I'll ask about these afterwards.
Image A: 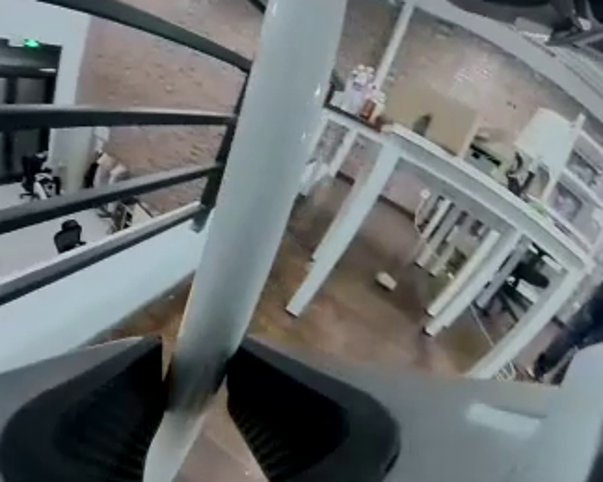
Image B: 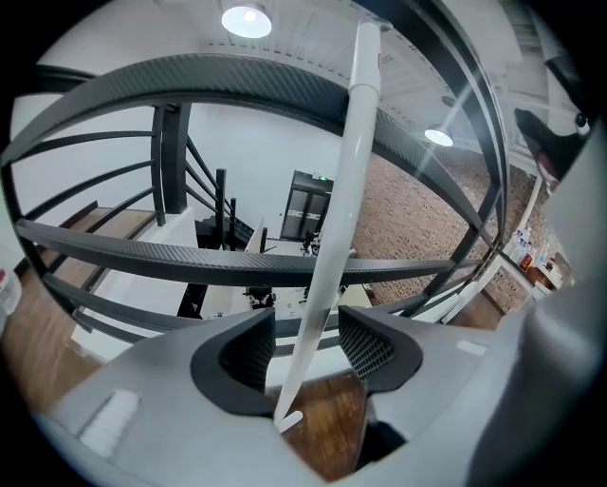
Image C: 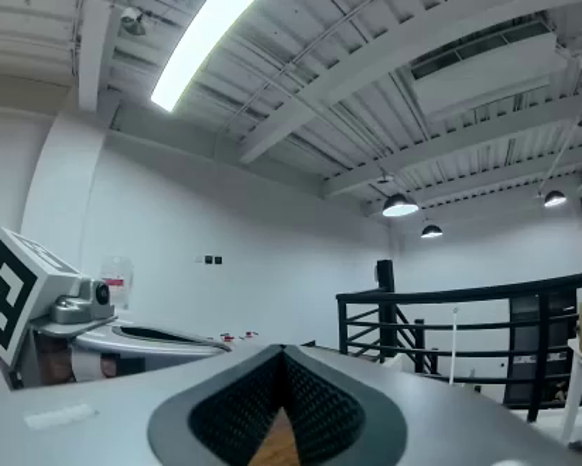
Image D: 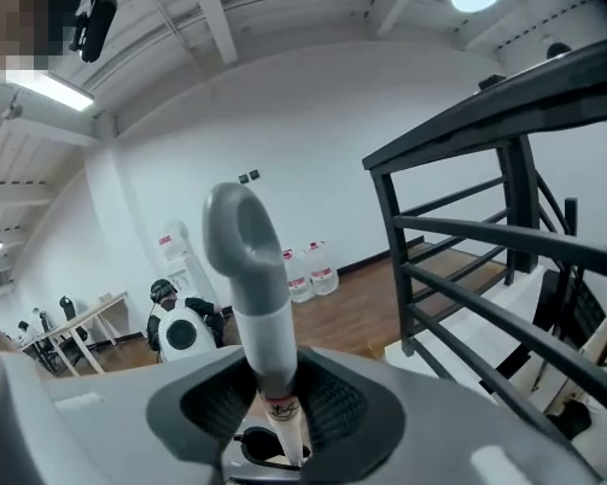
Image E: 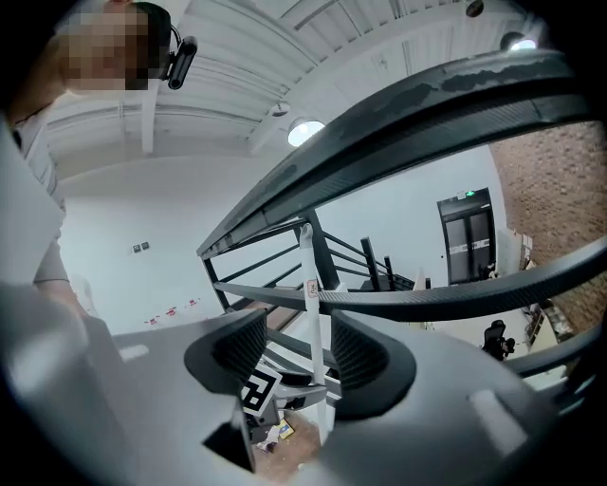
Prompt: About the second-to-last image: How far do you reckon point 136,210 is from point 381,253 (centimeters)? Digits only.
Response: 300

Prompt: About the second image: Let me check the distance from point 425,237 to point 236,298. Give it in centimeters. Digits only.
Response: 508

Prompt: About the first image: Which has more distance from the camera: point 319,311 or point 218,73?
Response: point 218,73

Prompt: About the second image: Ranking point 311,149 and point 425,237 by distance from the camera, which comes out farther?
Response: point 311,149

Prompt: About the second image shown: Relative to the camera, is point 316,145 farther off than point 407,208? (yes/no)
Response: yes

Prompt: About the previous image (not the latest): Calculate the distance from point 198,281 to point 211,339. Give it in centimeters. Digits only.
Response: 101

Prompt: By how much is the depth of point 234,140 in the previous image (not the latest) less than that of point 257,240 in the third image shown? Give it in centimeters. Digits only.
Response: 117

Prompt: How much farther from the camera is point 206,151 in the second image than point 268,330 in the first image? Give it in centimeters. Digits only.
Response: 274

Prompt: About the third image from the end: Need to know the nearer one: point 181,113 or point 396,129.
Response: point 181,113

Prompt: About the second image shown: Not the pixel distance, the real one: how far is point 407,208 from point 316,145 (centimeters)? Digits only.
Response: 381

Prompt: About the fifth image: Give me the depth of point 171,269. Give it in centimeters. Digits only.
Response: 149

